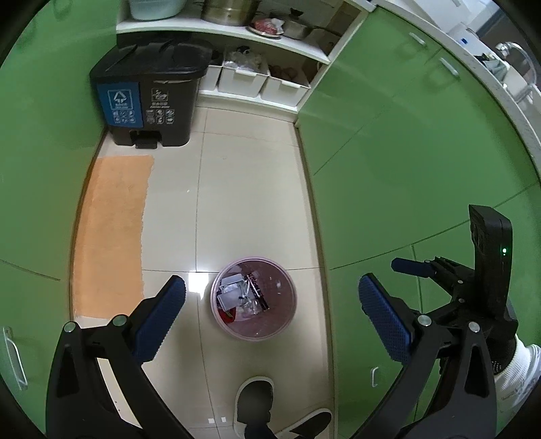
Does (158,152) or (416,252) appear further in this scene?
(158,152)

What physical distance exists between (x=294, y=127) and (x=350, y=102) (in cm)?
46.4

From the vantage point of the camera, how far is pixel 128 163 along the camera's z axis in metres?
0.66

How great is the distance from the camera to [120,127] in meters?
0.58

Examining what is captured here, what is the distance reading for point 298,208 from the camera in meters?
0.86

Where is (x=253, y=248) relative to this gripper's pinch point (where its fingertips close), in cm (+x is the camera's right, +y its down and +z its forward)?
(-6.0, 7.0, 59.8)

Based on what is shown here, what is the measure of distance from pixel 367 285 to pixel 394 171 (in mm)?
493

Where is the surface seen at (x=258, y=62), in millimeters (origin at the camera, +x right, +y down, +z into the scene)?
(-59, -771, 815)

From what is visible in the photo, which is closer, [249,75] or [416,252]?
[416,252]

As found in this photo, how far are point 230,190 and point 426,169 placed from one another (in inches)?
25.88

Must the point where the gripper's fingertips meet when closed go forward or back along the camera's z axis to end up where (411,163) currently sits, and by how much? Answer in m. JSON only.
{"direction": "forward", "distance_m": 0.284}

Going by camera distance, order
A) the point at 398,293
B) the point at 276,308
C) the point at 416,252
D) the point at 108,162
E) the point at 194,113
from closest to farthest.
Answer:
1. the point at 416,252
2. the point at 398,293
3. the point at 276,308
4. the point at 108,162
5. the point at 194,113

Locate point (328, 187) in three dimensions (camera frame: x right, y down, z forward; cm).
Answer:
(22.2, -11.8, 76.6)

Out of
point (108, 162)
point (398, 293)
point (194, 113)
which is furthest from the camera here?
point (194, 113)

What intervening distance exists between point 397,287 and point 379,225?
0.18 meters

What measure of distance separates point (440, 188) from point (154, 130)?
91.2cm

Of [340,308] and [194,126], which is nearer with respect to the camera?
[340,308]

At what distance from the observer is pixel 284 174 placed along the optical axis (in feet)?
2.95

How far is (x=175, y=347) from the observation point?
1.682ft

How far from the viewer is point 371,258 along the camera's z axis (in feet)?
1.78

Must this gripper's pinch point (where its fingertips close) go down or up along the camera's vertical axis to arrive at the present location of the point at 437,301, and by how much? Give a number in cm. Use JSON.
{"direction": "down", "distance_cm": 14.9}

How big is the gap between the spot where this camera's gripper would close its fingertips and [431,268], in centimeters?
20.4

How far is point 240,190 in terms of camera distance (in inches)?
31.27

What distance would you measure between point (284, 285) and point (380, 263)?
27.4cm

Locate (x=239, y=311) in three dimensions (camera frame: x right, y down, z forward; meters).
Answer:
(-0.093, 0.289, 0.591)

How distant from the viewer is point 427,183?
0.37m

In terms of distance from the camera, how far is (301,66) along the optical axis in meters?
0.92
